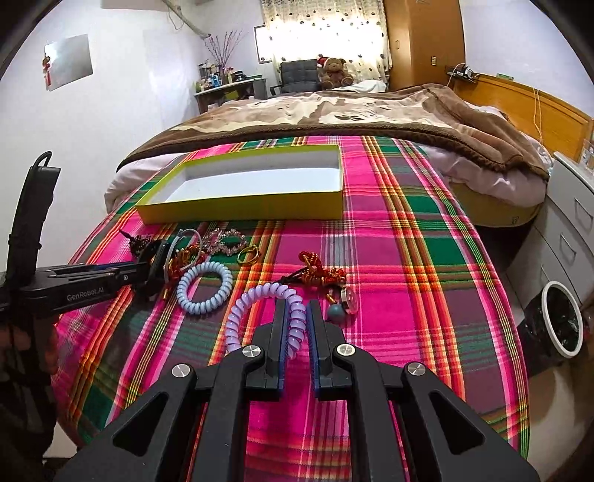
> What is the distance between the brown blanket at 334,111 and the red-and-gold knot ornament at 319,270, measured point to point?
Around 107.8cm.
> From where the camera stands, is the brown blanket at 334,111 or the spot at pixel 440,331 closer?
The spot at pixel 440,331.
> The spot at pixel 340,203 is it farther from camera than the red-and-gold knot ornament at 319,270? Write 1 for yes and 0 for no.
1
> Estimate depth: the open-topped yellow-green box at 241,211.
Around 24.3cm.
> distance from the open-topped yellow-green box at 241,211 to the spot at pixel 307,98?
Around 148.7cm.
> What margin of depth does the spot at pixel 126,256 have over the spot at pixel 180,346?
Around 9.1cm.
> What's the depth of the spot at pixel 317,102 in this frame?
Around 117.4cm.
